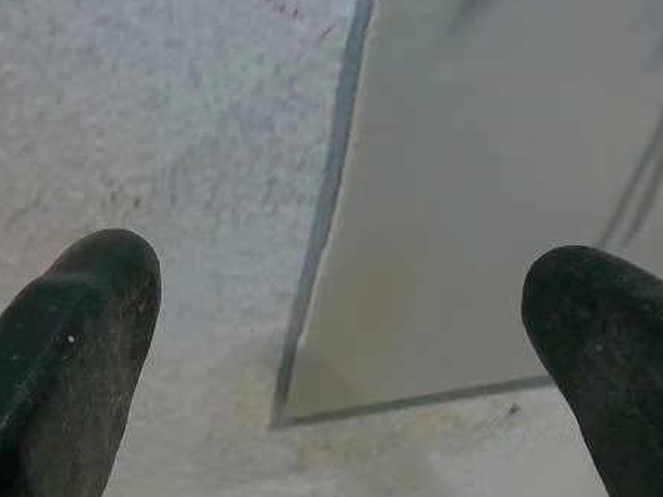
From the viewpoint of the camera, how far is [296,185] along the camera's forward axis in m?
0.142

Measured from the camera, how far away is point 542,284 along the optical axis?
0.324 feet

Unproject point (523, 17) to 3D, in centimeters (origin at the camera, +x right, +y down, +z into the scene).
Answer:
(4.5, -5.4, 13.9)

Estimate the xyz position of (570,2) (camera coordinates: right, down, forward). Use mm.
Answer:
(57, -59, 142)

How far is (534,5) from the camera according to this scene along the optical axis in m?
0.139

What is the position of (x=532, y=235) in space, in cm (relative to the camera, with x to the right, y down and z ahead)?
(5.9, -0.4, 18.0)

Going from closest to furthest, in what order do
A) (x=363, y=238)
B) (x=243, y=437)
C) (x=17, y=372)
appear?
(x=17, y=372) → (x=363, y=238) → (x=243, y=437)

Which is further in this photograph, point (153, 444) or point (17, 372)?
point (153, 444)

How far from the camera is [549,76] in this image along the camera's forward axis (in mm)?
151

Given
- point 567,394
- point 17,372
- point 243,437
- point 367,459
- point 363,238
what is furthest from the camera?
point 367,459

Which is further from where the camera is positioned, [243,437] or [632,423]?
[243,437]

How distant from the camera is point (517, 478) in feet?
0.861

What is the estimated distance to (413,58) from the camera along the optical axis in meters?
0.134

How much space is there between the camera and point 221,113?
0.126 meters

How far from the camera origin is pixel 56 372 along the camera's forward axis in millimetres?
64

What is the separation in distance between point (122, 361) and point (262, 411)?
0.327ft

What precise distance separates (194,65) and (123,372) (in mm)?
64

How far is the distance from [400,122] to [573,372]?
0.073m

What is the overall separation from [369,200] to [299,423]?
3.08 inches

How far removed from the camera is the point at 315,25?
0.405 ft

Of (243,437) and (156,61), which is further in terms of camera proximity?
(243,437)

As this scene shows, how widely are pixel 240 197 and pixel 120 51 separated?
4.2 centimetres

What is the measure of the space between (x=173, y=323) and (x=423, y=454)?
119mm
